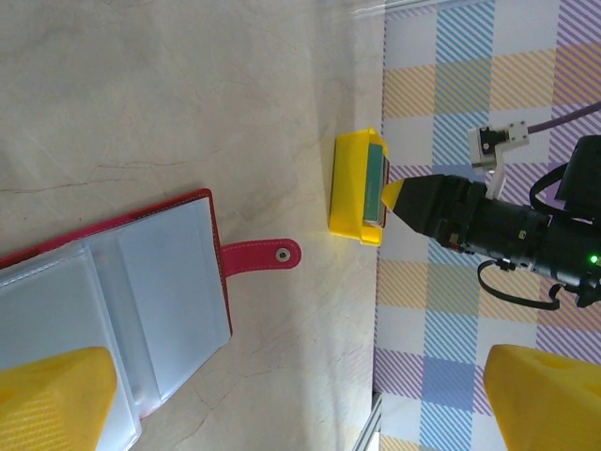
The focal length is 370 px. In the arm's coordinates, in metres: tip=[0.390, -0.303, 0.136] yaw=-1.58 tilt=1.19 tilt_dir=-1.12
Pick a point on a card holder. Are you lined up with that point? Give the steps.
Card holder: pixel (141, 291)
Going straight down, the gripper lands at: (48, 321)
Gap right in the image ≈ 0.043 m
Gap up in the image ≈ 0.003 m
Image right, in the arm's axes = (cos(yaw), sin(yaw)) = (cos(-1.58), sin(-1.58)) = (-0.009, -1.000)
Image up, in the arm's axes = (-sin(yaw), cos(yaw)) = (1.000, -0.009)
Move = gap right × image right + gap up × image up = 0.043 × (-0.009, -1.000) + 0.003 × (1.000, -0.009) = (0.003, -0.043) m
Target = tip + move = (0.390, -0.303) + (0.003, -0.043) = (0.393, -0.346) m
Length of the move = √(0.003² + (-0.043)²) = 0.043 m
Lined up (within 0.02 m)? 0.043 ≥ 0.02, so no
